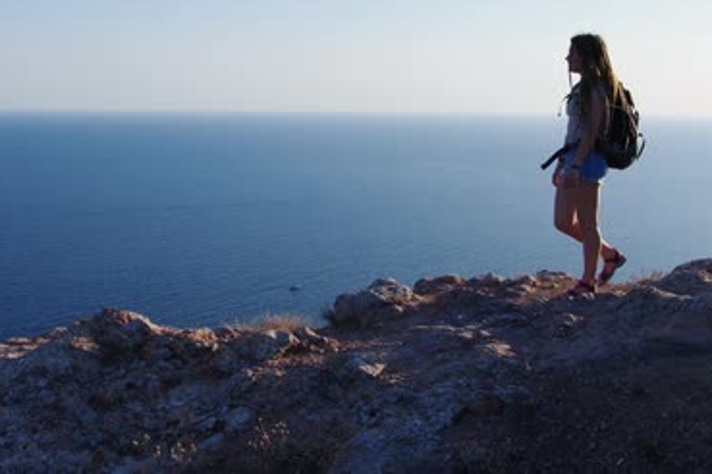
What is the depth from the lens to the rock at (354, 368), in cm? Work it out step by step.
Opposite edges: (331, 368), (385, 368)
Real size across the view: about 36.9 cm
Size in the image = 385 - 331 = 54 px
Focal length: about 800 px
Depth = focal length * real size / size in the image = 800 * 36.9 / 54 = 546.7 cm
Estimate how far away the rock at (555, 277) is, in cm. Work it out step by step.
Opposite edges: (535, 276), (574, 279)
Real size across the view: about 39.6 cm
Size in the image = sqrt((574 - 535)^2 + (279 - 276)^2) = 39 px
Depth = focal length * real size / size in the image = 800 * 39.6 / 39 = 812.3 cm
